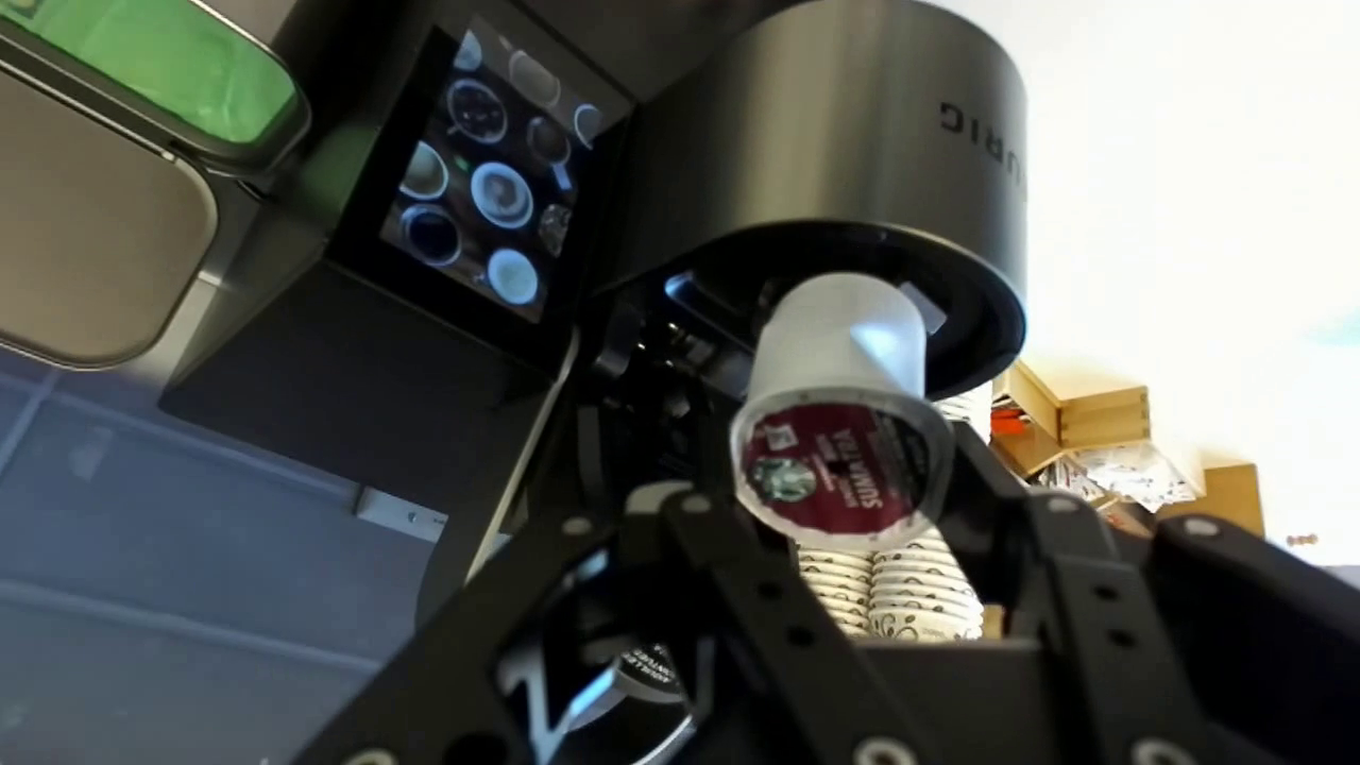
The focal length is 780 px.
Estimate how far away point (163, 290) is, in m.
0.369
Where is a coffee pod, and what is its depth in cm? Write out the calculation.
Pixel: (834, 351)
Opposite edges: (840, 272), (840, 550)
Span in pixels = 550 - 272 = 278 px
Actual span ≈ 6.3 cm
Distance = focal length * actual span / span in pixels = 780 * 6.3 / 278 = 17.7 cm
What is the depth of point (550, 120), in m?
0.275
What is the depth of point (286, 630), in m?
0.509
